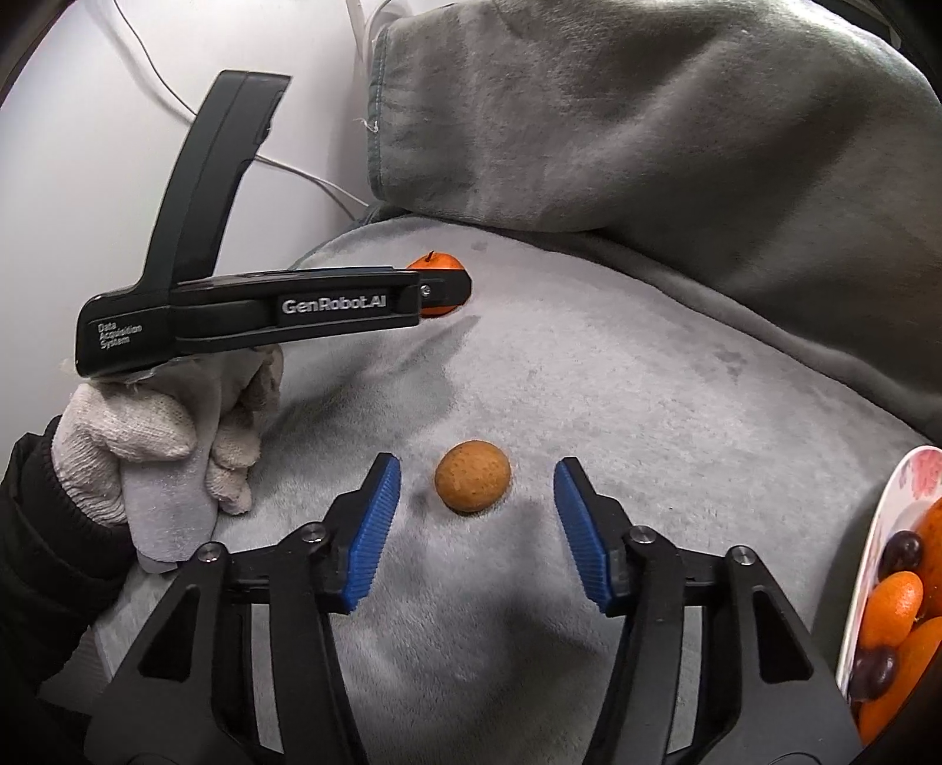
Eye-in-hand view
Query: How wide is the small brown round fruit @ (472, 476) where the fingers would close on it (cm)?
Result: My estimate is 2.9 cm.
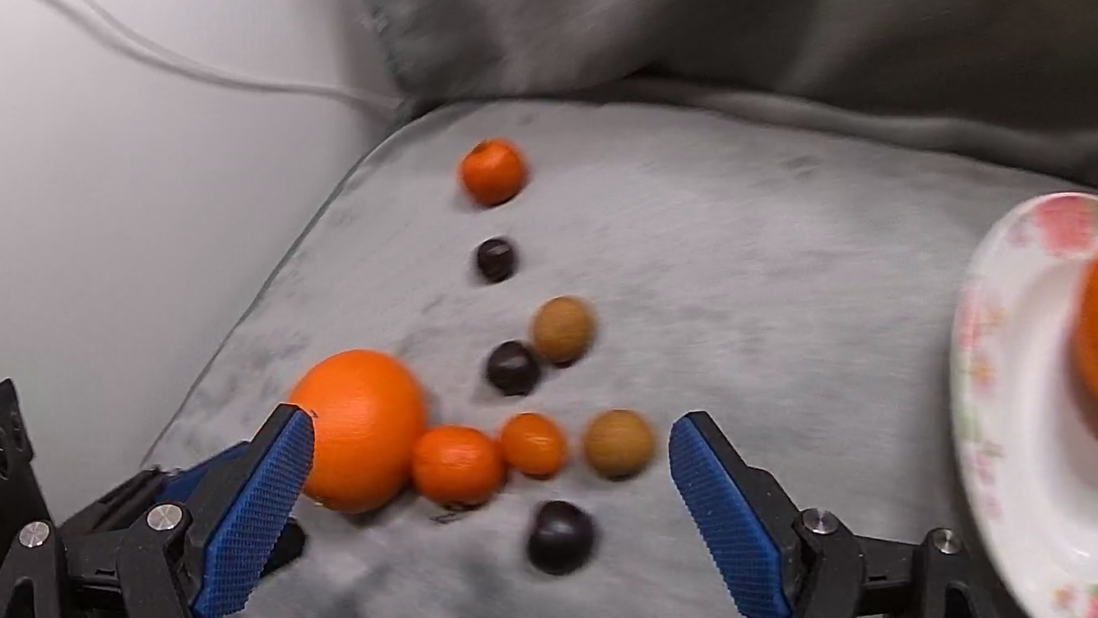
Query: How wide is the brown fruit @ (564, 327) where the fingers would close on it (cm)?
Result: My estimate is 2.7 cm.
